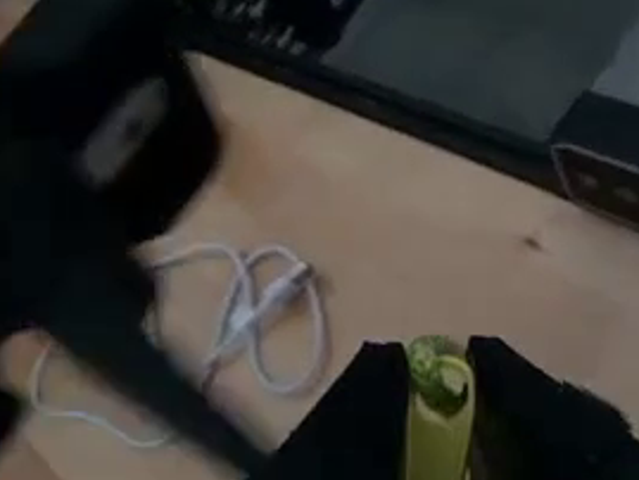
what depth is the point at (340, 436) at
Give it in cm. 7.4
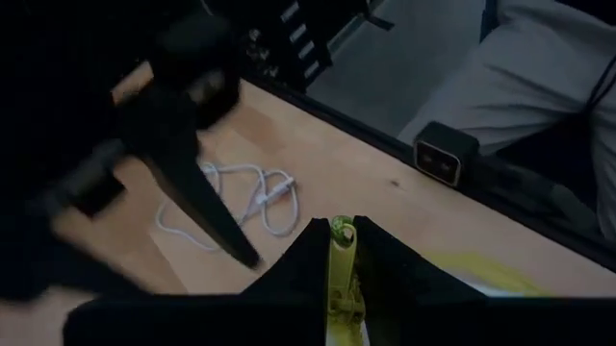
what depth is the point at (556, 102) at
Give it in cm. 58.3
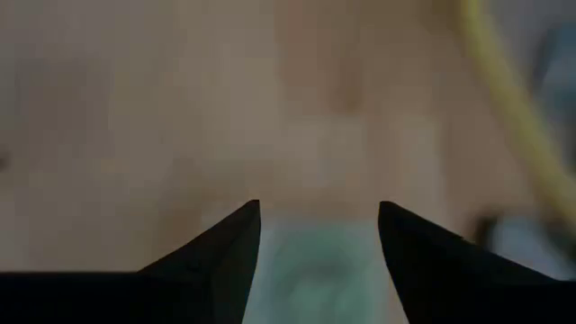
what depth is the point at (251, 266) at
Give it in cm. 9.0
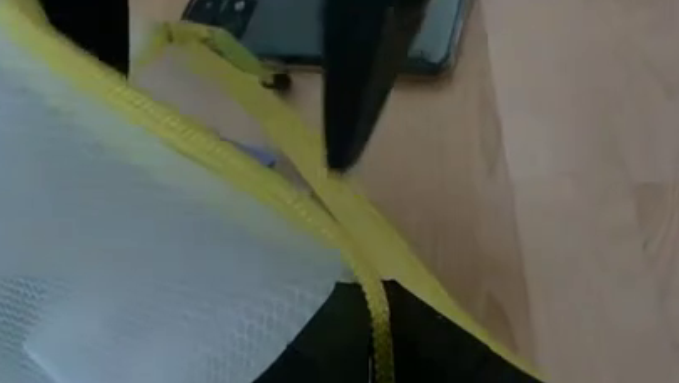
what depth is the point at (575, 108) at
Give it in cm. 23.2
